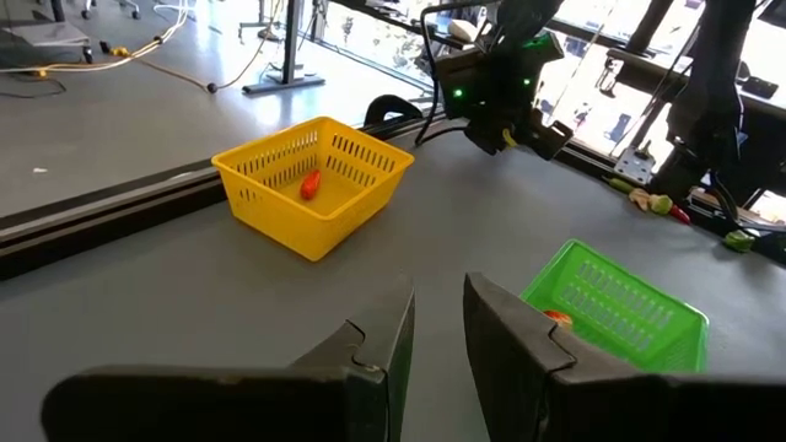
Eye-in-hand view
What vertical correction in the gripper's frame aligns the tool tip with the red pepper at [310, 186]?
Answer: Shift 0.042 meters down.
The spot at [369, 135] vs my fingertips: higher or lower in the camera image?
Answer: The spot at [369, 135] is higher in the camera image.
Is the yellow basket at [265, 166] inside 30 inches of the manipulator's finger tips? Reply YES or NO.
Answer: YES
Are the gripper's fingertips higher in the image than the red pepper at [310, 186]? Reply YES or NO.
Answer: NO.
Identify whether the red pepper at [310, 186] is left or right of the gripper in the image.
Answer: Hmm, left.
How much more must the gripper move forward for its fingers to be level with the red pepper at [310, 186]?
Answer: Looks like 0.285 meters.
